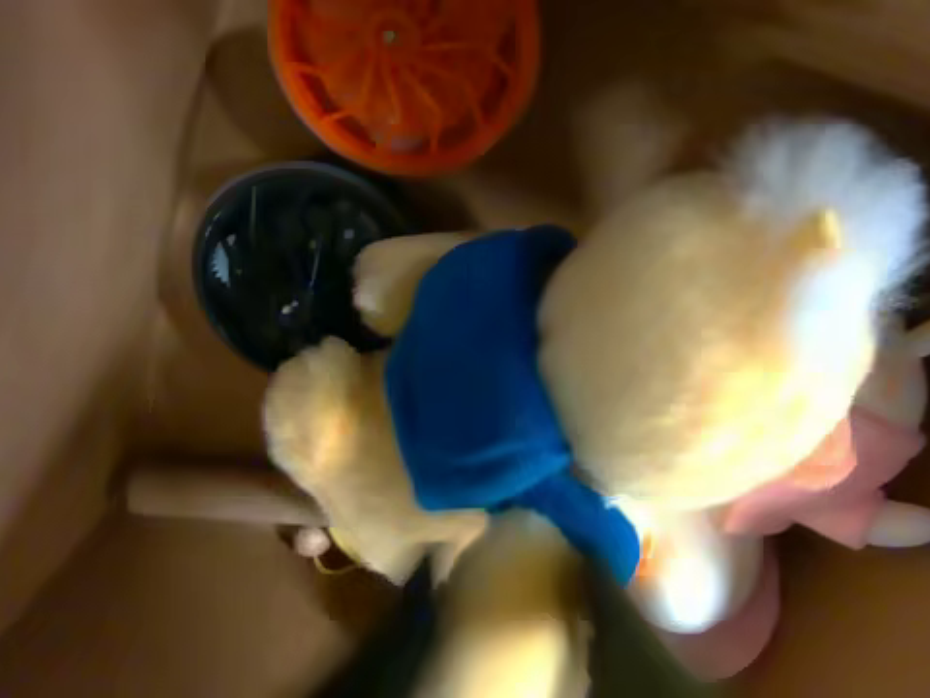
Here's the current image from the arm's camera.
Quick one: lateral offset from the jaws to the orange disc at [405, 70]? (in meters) Looks like 0.021 m to the left.
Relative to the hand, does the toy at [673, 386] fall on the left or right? Right for the toy at [673, 386].
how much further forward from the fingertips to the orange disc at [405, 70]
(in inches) Approximately 2.5 in.
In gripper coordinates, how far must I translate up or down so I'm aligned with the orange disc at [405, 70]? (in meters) The gripper should go 0.067 m up.
